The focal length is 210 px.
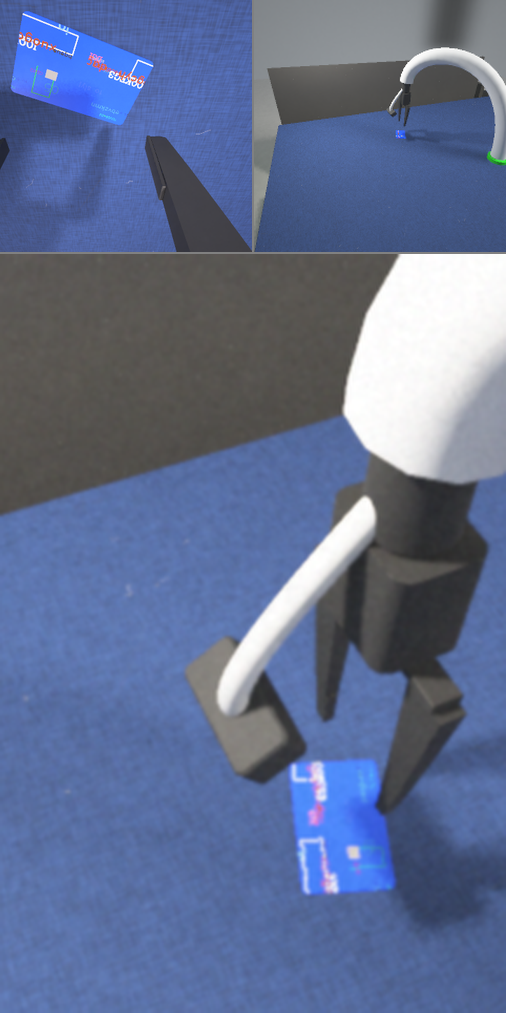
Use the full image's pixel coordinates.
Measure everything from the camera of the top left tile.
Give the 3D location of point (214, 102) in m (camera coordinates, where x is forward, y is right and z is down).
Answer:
(0.166, 0.066, -0.018)

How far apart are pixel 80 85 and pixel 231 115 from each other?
0.121m

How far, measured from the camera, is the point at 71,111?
154mm

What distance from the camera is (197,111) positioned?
6.65 inches

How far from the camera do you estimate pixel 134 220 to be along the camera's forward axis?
246 millimetres

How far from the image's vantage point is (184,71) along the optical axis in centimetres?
14.8

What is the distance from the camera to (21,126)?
0.508 ft

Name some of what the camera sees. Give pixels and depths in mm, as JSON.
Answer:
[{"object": "card", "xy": [76, 70], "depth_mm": 136}]

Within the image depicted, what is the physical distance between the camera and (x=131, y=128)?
0.170 metres

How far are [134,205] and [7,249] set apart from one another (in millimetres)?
182

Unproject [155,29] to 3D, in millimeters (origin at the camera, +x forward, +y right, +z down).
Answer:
(130, 18, -59)

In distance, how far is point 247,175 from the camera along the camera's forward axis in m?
0.220

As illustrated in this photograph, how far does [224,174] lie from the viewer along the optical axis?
21.6 centimetres

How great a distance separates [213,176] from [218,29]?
0.455ft
